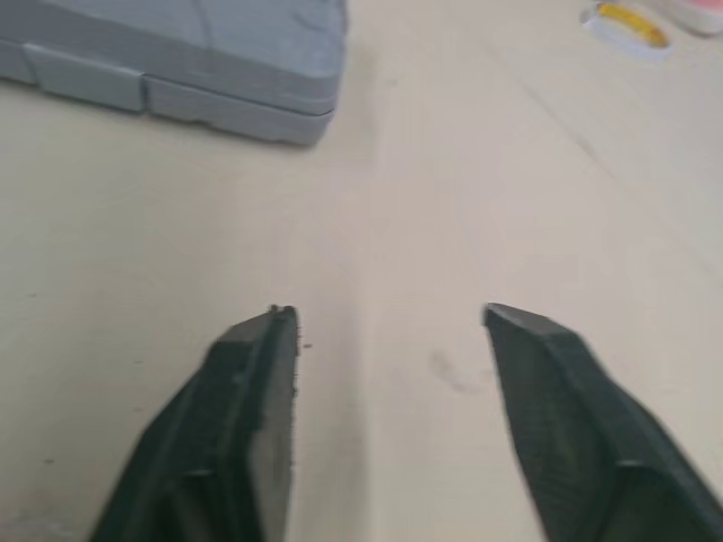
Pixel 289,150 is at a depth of 20.7 cm.
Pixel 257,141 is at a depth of 20.3 cm.
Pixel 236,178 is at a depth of 18.8 cm.
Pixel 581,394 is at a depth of 6.4 cm.
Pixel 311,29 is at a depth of 19.2 cm.
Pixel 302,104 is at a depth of 18.9 cm.
